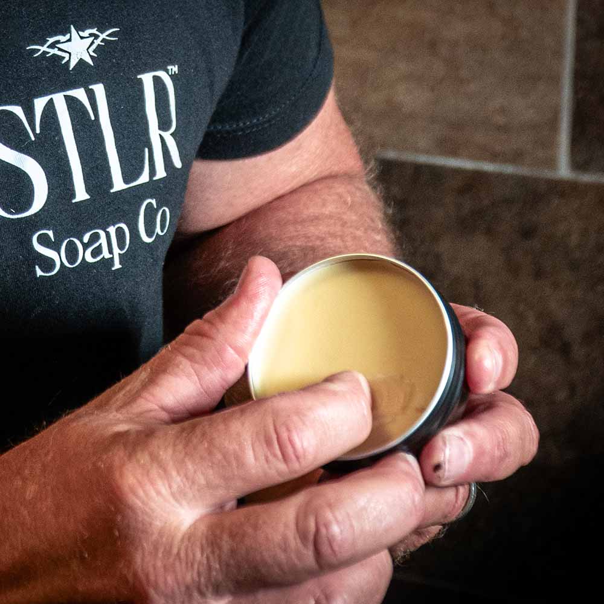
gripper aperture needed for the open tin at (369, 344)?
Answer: 70 millimetres.
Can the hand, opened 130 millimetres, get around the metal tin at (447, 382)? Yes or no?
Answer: Yes.
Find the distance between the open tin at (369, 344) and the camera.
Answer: 369 millimetres.
